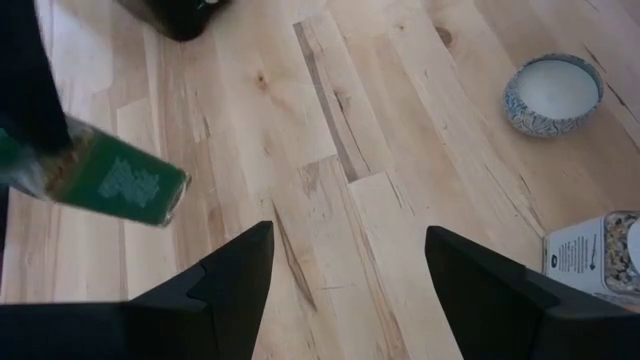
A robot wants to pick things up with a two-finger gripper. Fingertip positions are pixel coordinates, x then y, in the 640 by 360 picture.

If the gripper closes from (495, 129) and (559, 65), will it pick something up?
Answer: Yes

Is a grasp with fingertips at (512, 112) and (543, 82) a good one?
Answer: No

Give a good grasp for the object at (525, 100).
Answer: [[495, 81], [592, 133]]

